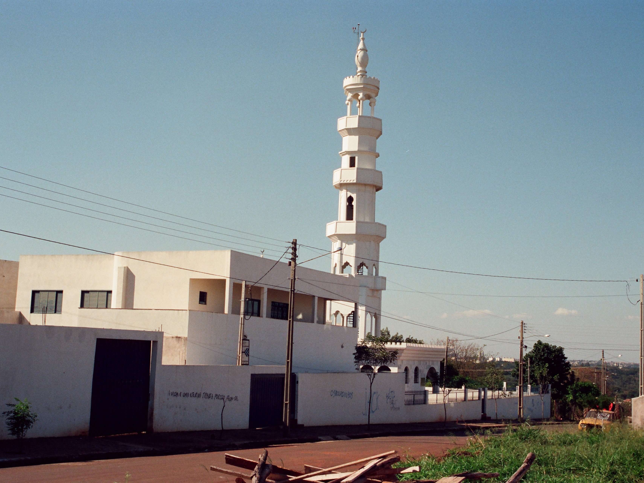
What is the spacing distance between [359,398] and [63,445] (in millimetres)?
17465

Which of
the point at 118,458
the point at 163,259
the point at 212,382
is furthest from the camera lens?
the point at 163,259

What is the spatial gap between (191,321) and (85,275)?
778 cm

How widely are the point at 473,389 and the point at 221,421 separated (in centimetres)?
2366

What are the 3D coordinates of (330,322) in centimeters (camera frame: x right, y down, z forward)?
(56, 533, 4553)

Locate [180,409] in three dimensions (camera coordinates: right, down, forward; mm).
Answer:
(-4874, 5767, 24036)

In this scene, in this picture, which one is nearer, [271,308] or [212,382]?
[212,382]

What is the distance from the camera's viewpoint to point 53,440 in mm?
19578

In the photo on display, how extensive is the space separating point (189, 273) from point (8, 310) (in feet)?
29.0

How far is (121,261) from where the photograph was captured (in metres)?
32.1

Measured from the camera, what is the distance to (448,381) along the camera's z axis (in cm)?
6071

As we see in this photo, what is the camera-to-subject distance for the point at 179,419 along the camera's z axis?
24.0m

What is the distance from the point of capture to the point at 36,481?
1348 centimetres

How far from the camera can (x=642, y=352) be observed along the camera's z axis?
36.5m

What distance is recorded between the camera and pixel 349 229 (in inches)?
2009

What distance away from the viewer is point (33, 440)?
1929cm

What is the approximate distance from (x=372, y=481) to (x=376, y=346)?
102ft

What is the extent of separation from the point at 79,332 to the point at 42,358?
4.64ft

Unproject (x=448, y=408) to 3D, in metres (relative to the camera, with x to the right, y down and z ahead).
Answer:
(7.46, 9.85, 40.84)

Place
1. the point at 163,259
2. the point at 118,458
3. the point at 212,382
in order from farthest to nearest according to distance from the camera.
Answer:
the point at 163,259, the point at 212,382, the point at 118,458

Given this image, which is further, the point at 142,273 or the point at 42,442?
the point at 142,273

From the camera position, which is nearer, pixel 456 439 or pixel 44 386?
pixel 44 386

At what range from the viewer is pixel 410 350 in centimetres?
5152
